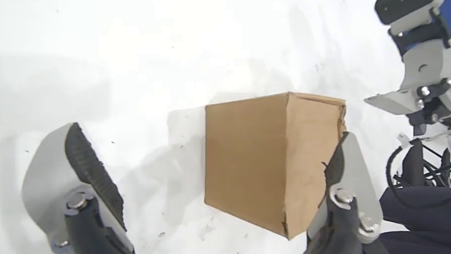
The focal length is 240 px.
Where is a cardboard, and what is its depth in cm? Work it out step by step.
Position in the image: (267, 148)
Endpoints: (274, 231), (275, 95)
Apparent size = √((275 - 274)² + (231 - 95)²) = 136 px
Physical size ≈ 7.9 cm
Distance from the camera = focal length · physical size / apparent size = 240 · 7.9 / 136 = 13.9 cm
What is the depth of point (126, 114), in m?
0.15
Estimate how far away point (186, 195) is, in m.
0.18
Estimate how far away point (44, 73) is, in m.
0.13
